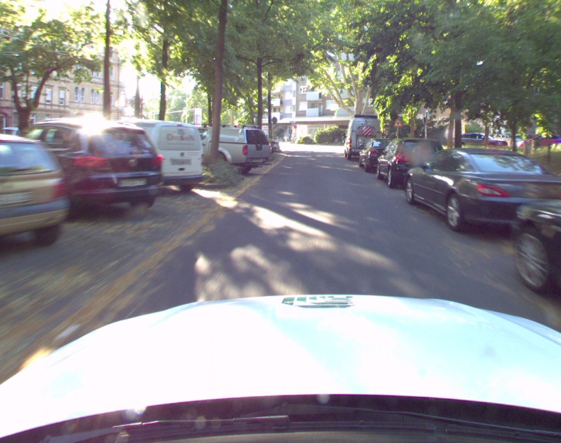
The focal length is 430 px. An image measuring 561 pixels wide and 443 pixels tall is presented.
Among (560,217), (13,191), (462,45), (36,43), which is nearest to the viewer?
(560,217)

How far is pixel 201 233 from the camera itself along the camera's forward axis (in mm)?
7034

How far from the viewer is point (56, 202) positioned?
582 cm

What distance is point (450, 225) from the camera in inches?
272

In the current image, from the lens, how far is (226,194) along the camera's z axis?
1130cm

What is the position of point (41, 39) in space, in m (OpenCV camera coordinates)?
(-19.95, -14.99, 35.70)

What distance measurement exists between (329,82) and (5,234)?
178 feet

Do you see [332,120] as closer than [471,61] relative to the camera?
No

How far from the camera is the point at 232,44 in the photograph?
21.3 metres

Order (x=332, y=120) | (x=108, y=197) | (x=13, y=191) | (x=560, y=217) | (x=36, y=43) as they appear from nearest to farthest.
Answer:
1. (x=560, y=217)
2. (x=13, y=191)
3. (x=108, y=197)
4. (x=36, y=43)
5. (x=332, y=120)

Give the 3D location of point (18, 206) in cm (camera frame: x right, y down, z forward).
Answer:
(-306, -21, 542)

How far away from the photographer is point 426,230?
6.95 metres

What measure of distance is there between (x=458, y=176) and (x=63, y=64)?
34591 mm

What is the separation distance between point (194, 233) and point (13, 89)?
58414 mm

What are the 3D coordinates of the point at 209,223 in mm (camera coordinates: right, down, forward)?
(-1184, 4, 7622)

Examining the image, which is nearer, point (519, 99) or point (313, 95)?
point (519, 99)

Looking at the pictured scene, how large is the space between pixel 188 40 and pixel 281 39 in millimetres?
6634

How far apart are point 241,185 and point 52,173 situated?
7.42 metres

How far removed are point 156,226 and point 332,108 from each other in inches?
2474

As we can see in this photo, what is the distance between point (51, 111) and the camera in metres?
60.8

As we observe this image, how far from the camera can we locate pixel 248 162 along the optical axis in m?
16.3

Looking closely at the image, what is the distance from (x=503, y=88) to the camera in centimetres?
1222

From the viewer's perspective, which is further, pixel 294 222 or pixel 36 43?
pixel 36 43
